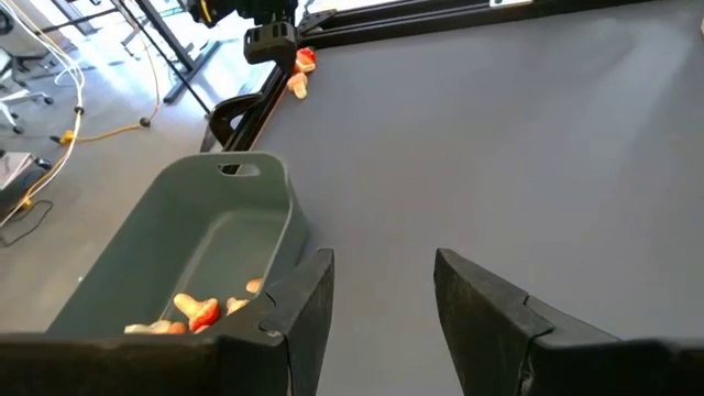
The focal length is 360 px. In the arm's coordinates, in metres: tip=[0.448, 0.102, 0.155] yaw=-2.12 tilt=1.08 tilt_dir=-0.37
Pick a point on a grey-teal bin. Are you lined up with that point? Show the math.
Grey-teal bin: pixel (211, 234)
Going straight down, the gripper lands at: (449, 385)
Offset right in the image ~ -0.212 m
Offset up in the image ~ 0.151 m
Image right, in the arm's axes = (cos(yaw), sin(yaw)) = (cos(-2.12), sin(-2.12)) = (-0.522, -0.853)
Image up, in the arm's axes = (-sin(yaw), cos(yaw)) = (0.853, -0.522)
Move = offset right * image right + offset up * image up = -0.212 * (-0.522, -0.853) + 0.151 * (0.853, -0.522) = (0.239, 0.102) m
Target = tip + move = (0.448, 0.102) + (0.239, 0.102) = (0.687, 0.204) m
Distance to move = sqrt(0.239**2 + 0.102**2) = 0.260 m
Lined up (within 0.02 m)? 0.260 >= 0.02, so no
